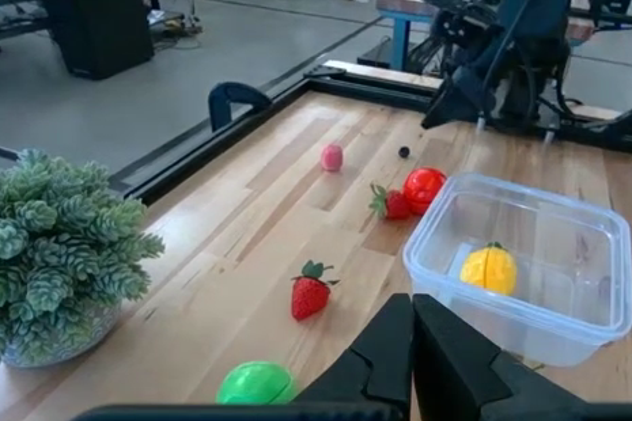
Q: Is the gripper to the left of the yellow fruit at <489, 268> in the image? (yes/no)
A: yes
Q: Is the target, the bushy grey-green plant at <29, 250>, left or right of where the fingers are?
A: left
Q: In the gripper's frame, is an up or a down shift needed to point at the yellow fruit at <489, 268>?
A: down
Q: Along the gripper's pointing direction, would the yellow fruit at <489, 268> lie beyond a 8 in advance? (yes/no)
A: yes
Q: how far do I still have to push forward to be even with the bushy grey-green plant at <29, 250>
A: 138 mm
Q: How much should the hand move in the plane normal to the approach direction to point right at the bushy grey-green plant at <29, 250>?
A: 213 mm to the left / 36 mm down
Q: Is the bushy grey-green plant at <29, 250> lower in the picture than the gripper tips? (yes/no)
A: no
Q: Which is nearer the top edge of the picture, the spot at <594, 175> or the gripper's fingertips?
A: the spot at <594, 175>
